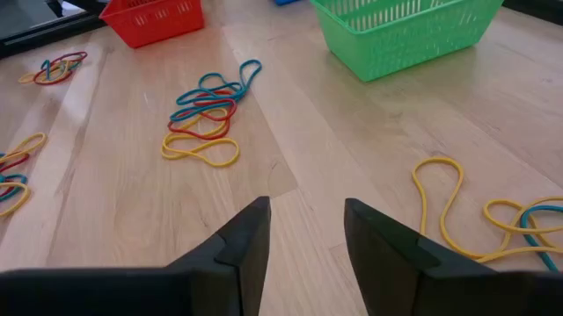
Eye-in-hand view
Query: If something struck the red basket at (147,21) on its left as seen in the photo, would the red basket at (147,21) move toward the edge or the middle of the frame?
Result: The middle
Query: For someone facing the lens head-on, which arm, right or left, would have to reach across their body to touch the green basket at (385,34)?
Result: Right
